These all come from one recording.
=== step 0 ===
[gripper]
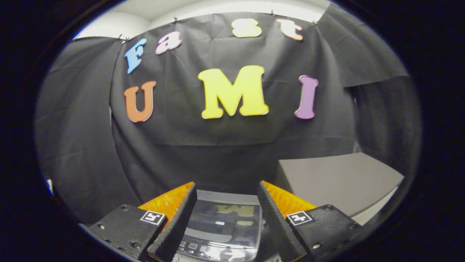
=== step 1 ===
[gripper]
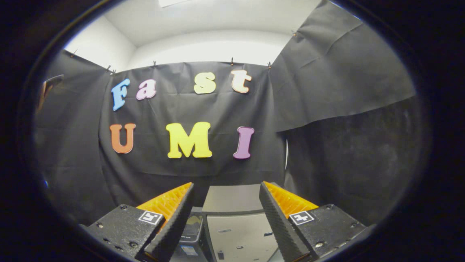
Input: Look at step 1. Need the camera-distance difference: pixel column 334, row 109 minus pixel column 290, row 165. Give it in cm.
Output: -50.9 centimetres
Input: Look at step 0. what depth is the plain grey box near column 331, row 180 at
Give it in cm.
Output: 21.6 centimetres
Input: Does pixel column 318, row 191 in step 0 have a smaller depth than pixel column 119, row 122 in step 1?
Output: yes
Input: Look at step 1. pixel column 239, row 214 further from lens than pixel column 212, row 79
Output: no
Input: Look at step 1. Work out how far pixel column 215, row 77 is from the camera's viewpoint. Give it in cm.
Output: 107.6 centimetres
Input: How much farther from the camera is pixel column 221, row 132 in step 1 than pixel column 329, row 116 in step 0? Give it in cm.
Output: 38.8 centimetres
